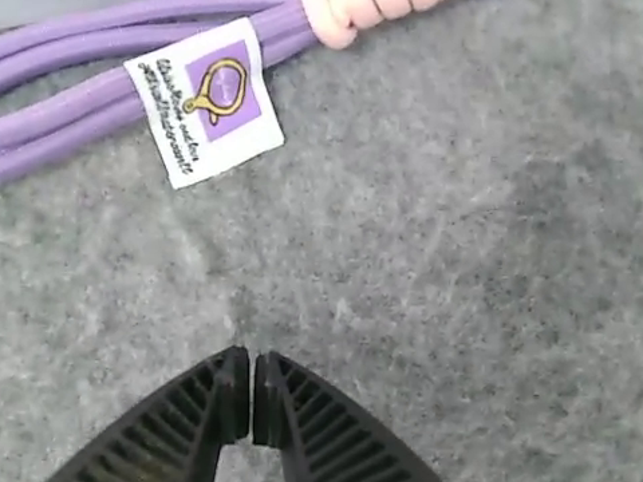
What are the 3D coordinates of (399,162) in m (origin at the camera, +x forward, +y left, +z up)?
(0.145, -0.019, 0.019)

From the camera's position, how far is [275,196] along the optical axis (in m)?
0.14

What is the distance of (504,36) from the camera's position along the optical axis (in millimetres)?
153

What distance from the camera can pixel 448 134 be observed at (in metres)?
0.15

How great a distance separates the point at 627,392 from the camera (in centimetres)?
14.0

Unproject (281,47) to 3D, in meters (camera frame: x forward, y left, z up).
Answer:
(0.146, 0.009, 0.046)

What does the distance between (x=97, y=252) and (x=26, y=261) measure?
16mm

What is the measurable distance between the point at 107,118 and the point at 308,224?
0.172ft

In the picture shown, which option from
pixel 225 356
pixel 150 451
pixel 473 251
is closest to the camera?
pixel 150 451

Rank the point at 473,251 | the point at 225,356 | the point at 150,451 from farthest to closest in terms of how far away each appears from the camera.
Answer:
the point at 473,251
the point at 225,356
the point at 150,451

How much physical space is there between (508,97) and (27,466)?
0.14m

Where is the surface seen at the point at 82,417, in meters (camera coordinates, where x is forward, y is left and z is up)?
(0.130, 0.052, -0.039)

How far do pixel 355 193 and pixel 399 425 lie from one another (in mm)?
54

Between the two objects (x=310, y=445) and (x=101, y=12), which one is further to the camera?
(x=101, y=12)

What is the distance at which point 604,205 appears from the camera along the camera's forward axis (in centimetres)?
14.7

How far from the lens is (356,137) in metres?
0.14

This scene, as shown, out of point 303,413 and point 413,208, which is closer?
point 303,413

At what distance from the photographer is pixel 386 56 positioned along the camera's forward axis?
0.15 m

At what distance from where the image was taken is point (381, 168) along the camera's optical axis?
145 mm

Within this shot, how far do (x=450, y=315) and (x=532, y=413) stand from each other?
0.093 ft

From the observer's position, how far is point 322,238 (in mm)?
140

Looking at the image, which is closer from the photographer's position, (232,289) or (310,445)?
(310,445)

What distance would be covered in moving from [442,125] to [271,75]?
0.04 metres
